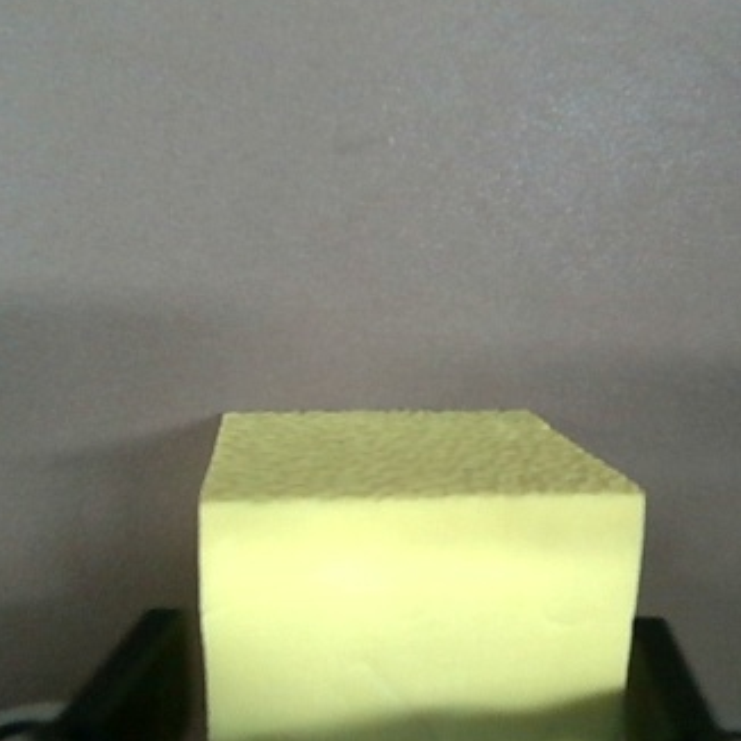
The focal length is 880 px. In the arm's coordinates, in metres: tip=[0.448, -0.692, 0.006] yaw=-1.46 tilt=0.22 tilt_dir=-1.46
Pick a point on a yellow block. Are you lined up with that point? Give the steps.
Yellow block: at (423, 639)
Going straight down, the gripper lands at: (406, 674)
Gap right in the image ≈ -0.004 m
Gap up in the image ≈ 0.027 m
Image right, in the arm's axes = (cos(yaw), sin(yaw)) = (cos(-1.46), sin(-1.46)) = (0.111, -0.994)
Image up, in the arm's axes = (-sin(yaw), cos(yaw)) = (0.994, 0.111)
Move = gap right × image right + gap up × image up = -0.004 × (0.111, -0.994) + 0.027 × (0.994, 0.111) = (0.026, 0.007) m
Goal = tip + move = (0.448, -0.692) + (0.026, 0.007) = (0.474, -0.685) m
Distance to move = √(0.026² + 0.007²) = 0.027 m
Lined up (within 0.02 m)? 0.027 ≥ 0.02, so no
